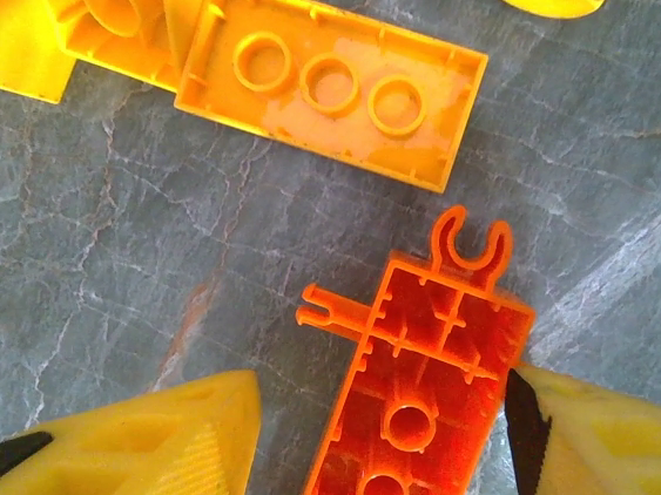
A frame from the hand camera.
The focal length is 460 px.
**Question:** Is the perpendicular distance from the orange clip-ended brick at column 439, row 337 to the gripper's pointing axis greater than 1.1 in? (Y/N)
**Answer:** N.

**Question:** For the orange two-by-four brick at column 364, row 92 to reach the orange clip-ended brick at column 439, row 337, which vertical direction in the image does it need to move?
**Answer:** Down.

